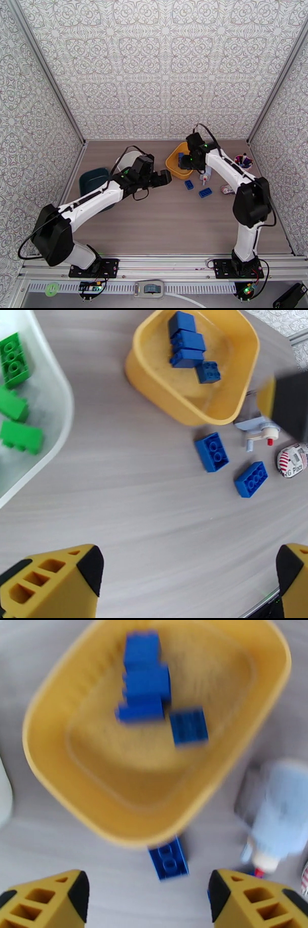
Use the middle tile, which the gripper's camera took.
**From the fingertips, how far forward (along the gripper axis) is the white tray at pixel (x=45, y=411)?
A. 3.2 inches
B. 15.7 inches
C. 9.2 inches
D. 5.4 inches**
D. 5.4 inches

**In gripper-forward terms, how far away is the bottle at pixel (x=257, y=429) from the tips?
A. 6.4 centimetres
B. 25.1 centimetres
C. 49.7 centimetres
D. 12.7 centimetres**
B. 25.1 centimetres

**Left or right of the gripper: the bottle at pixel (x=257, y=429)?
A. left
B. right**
B. right

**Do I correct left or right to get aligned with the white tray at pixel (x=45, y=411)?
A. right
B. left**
B. left

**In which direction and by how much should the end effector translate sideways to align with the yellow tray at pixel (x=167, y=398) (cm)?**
1.9 centimetres left

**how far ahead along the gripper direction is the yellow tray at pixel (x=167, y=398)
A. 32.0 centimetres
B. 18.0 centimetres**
B. 18.0 centimetres

